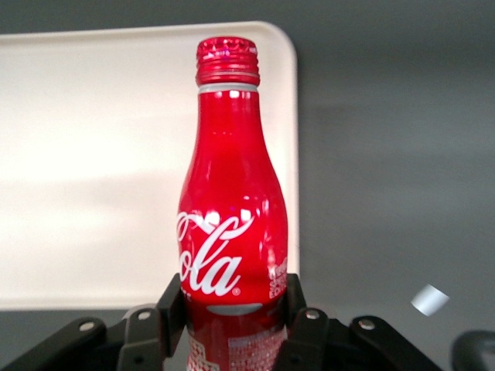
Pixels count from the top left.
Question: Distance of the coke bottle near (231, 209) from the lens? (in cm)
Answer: ~11.6 centimeters

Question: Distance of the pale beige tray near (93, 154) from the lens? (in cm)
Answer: ~29.5 centimeters

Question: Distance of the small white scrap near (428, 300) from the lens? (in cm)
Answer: ~31.1 centimeters

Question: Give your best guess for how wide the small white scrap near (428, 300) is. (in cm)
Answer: ~3.0 centimeters

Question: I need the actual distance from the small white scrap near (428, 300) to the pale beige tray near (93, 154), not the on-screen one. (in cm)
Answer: ~37.7 centimeters

